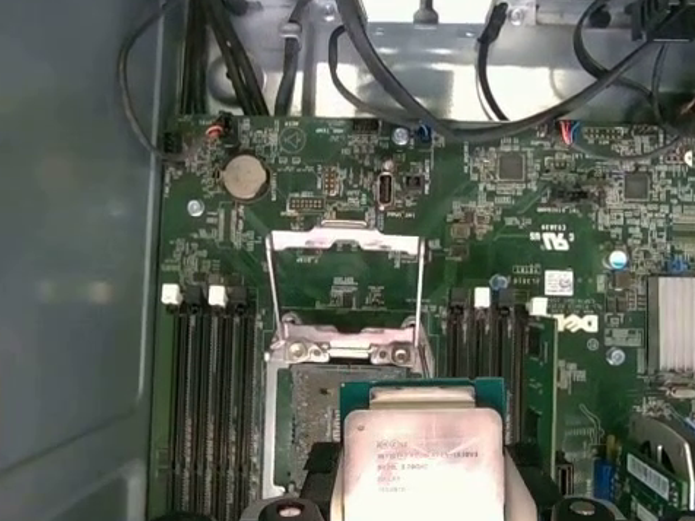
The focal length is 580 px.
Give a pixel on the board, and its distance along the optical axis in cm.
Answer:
(586,222), 25.8 cm

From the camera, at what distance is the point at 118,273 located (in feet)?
0.805

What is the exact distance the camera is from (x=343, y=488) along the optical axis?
5.93 inches

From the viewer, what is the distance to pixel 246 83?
286 millimetres

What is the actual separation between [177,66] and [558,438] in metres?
0.252

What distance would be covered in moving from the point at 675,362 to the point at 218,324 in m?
0.202

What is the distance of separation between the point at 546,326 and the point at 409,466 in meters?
0.106

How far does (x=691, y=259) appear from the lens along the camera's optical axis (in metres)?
0.253

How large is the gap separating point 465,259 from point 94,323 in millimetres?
156

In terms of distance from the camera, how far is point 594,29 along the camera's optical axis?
27.5 centimetres

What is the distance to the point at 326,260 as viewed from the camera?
0.269m

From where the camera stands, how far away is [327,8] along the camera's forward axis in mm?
283

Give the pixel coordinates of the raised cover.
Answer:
(348, 240)

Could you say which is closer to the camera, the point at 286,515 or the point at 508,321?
the point at 286,515

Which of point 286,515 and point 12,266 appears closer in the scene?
point 286,515

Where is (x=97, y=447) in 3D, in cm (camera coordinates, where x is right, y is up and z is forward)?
(-9.6, -7.2, 23.2)

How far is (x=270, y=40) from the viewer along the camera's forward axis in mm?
292

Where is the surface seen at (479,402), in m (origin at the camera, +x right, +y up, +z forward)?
(0.037, -0.040, 0.161)

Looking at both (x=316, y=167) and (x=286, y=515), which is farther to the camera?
(x=316, y=167)
